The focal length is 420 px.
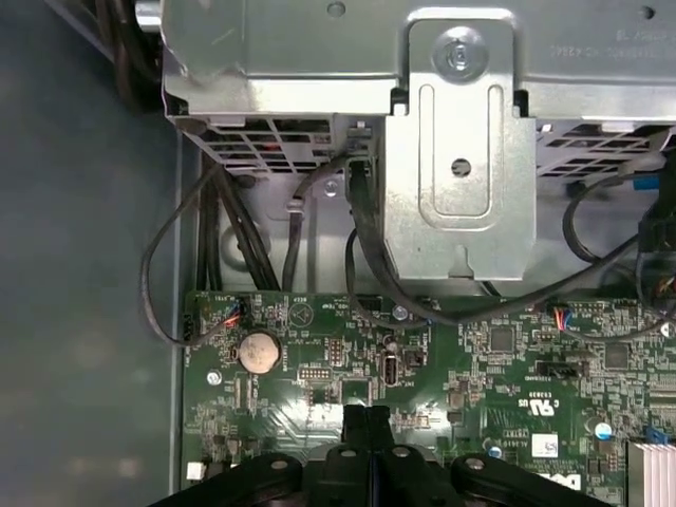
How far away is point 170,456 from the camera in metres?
0.206

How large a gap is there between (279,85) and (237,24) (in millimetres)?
23

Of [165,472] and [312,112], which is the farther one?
[165,472]

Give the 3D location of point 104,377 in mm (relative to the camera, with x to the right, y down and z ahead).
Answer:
(-81, 42, 145)

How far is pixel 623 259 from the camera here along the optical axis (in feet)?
0.681

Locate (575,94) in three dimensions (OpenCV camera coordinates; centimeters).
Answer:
(7.8, -5.3, 13.5)

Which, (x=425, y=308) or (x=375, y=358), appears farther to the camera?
(x=375, y=358)

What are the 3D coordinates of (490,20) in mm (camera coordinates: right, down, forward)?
(50, -77, 134)

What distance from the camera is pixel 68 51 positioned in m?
0.123

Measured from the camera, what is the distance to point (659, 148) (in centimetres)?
14.8

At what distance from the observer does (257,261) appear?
0.225 metres

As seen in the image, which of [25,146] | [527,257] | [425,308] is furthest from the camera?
[425,308]

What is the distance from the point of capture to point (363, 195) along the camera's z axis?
149mm

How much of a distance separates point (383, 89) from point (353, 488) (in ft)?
0.376

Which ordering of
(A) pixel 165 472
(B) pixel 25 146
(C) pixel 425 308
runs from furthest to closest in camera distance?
(A) pixel 165 472, (C) pixel 425 308, (B) pixel 25 146

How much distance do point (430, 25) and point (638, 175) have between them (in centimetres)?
13.3

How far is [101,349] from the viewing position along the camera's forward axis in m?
0.144

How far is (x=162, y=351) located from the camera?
0.642 feet

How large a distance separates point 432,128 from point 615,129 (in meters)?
0.064

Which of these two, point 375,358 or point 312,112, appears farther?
point 375,358

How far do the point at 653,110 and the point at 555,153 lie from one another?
42 millimetres

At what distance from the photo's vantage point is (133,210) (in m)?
0.166
